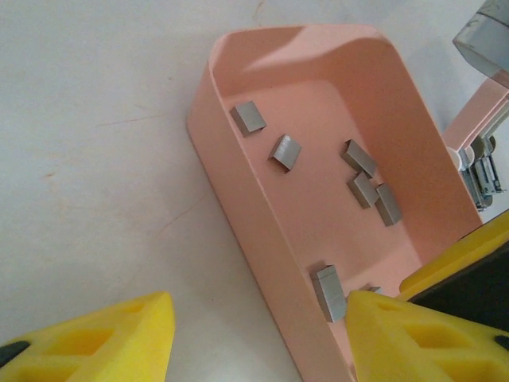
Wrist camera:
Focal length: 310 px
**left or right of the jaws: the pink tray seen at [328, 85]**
right

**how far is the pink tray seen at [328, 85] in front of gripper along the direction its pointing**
0.148 metres

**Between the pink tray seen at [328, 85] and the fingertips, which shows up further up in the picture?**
the pink tray seen at [328, 85]

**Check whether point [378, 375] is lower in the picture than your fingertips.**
yes

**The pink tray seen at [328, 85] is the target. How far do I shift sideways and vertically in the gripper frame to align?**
right: 0.046 metres, up: 0.045 metres

